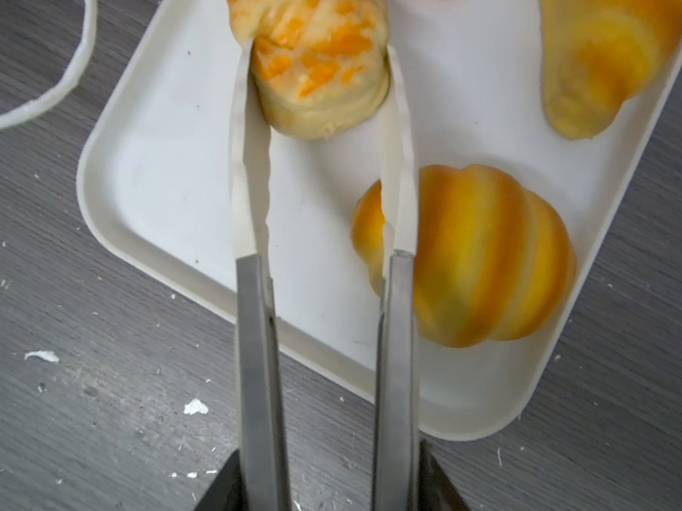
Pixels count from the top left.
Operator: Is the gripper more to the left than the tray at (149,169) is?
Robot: no
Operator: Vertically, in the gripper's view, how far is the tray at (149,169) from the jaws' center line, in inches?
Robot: Jog 1.7 inches up.
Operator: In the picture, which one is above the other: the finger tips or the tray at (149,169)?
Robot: The tray at (149,169) appears above the finger tips in the picture.
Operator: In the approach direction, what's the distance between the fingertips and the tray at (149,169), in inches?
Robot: About 4.4 inches along the axis.
